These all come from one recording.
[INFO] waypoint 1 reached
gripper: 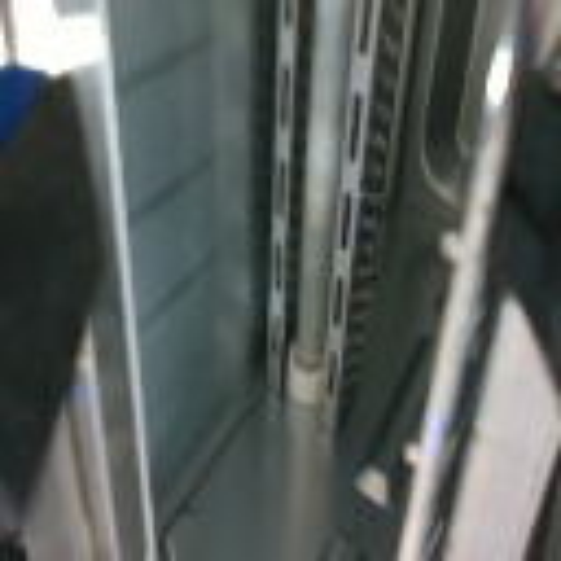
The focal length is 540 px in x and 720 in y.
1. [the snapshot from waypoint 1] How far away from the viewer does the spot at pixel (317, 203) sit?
17.0 cm.
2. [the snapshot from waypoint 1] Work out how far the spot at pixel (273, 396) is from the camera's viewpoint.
20.8 cm.
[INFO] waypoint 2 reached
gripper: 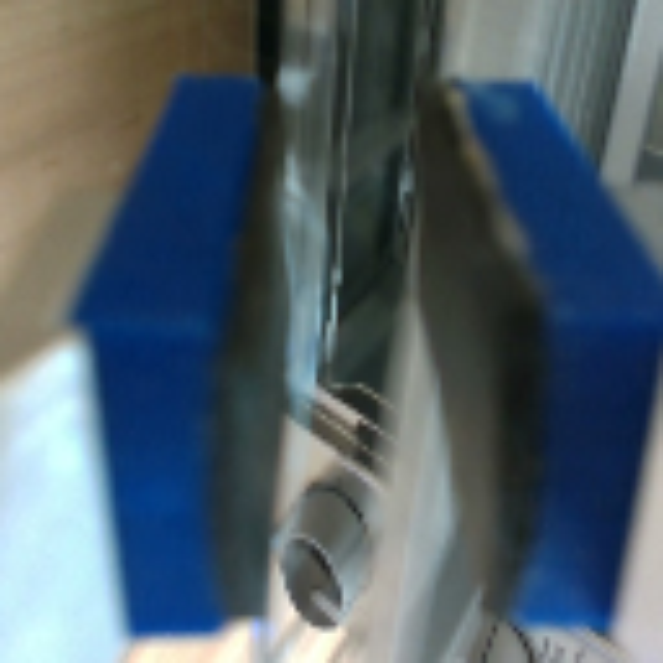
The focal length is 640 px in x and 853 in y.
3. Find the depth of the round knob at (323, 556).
24.5 cm.
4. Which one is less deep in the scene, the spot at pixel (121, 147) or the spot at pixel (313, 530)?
The spot at pixel (121, 147).
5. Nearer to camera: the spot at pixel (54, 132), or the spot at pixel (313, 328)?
The spot at pixel (54, 132).
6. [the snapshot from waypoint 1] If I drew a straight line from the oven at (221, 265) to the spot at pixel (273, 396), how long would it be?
5.6 cm.
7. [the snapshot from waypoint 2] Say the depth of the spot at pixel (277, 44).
22.2 cm.
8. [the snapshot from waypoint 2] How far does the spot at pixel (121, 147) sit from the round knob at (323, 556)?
13.4 cm.
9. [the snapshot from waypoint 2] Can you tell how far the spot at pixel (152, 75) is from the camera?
18.5 cm.
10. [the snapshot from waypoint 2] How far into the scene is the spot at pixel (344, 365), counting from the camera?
26.9 cm.
